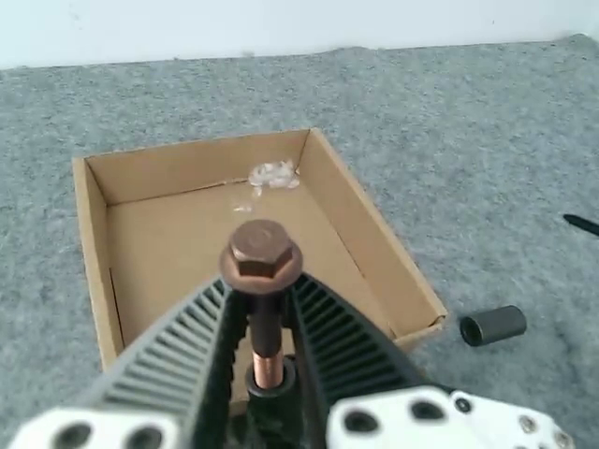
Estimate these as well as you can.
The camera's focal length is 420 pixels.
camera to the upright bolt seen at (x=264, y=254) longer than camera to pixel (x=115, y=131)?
no
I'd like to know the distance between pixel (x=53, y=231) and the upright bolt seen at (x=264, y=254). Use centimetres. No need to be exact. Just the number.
26
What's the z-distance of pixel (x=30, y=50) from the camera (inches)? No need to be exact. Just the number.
17
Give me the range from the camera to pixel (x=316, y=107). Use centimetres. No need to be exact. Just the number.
46
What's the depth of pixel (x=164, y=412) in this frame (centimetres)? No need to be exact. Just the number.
8
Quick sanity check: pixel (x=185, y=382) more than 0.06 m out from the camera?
yes
